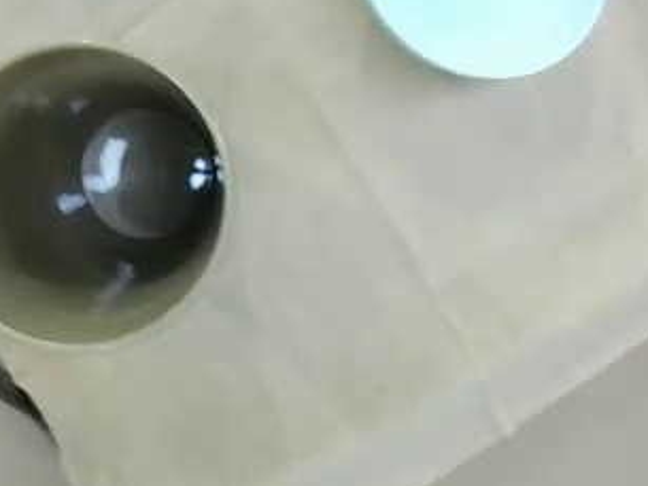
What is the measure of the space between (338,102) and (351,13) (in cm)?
4.3

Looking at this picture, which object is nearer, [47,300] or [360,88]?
[47,300]

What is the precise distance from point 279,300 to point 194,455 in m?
0.089

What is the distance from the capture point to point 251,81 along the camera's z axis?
356 mm

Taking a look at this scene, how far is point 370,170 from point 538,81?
0.097 metres

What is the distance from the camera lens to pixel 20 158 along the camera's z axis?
27.2cm

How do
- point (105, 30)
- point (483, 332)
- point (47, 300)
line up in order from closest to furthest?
1. point (47, 300)
2. point (105, 30)
3. point (483, 332)

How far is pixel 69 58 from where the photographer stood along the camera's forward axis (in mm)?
205

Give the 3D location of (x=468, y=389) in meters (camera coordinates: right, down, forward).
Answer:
(0.076, 0.074, 0.392)

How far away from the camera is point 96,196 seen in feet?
1.161

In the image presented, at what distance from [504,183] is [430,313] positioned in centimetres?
7.3

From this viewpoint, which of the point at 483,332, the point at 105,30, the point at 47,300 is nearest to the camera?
the point at 47,300

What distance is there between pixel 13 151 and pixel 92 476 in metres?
0.177

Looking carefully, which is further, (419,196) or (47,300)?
(419,196)

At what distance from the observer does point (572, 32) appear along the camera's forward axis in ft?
1.043

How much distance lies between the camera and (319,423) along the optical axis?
37.5cm

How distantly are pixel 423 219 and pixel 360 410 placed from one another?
98 mm

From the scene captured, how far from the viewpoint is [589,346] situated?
1.310 feet

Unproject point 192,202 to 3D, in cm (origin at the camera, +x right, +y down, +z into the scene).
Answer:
(-6.1, -1.9, 35.9)

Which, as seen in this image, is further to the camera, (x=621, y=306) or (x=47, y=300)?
(x=621, y=306)

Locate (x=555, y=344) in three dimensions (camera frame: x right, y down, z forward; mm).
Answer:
(124, 52, 397)

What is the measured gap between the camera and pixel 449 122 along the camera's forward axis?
36.8 cm

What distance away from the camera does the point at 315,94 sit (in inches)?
14.19
